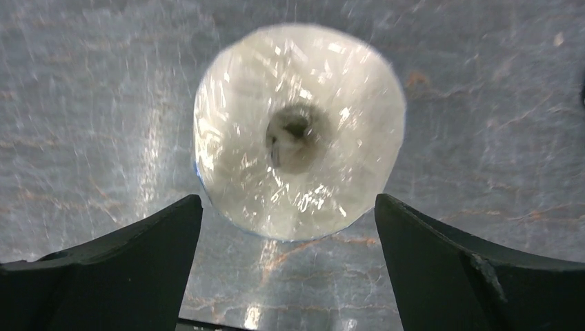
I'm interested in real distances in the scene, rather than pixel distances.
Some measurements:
**Checking: how far is pixel (506, 57) from pixel (512, 32)?**
2.0 cm

**What is the distance between the camera and pixel (558, 33)?**
24.7 cm

**Tell me the distance between the camera and pixel (373, 30).**
23.7 cm

**how far behind pixel (432, 298), depth-wise, is pixel (423, 23)?**
14.8 cm

**Say the depth of pixel (512, 32).**
24.5 cm

**Pixel (132, 221) — depth?**
25.9 cm

